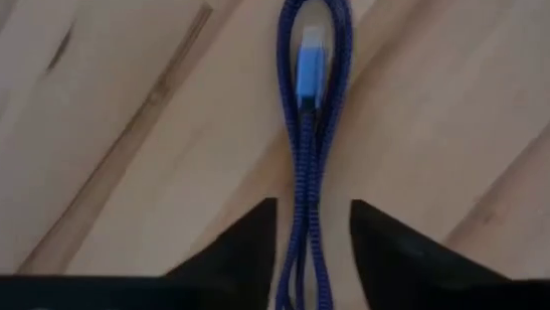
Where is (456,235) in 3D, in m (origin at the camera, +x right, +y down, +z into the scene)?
(0.088, 0.039, 0.152)

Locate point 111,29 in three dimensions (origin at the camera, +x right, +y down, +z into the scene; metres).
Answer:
(-0.066, -0.050, 0.133)

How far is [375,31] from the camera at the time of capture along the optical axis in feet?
0.43

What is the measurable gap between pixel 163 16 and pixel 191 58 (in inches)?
0.75

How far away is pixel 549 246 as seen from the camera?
0.503 ft

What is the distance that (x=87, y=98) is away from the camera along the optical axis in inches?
5.49

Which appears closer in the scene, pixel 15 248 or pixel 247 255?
pixel 247 255

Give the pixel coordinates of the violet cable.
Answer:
(309, 139)

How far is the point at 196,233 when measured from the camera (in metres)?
0.15

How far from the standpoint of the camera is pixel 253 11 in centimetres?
12.7

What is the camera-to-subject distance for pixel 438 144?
14.3 cm

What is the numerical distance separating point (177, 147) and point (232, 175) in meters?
0.03

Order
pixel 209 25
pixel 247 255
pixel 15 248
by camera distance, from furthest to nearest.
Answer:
pixel 15 248 → pixel 209 25 → pixel 247 255

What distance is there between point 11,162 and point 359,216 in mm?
150

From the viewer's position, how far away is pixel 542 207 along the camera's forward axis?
0.488 ft

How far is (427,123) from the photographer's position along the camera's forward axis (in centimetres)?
14.1

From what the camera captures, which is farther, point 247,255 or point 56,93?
point 56,93
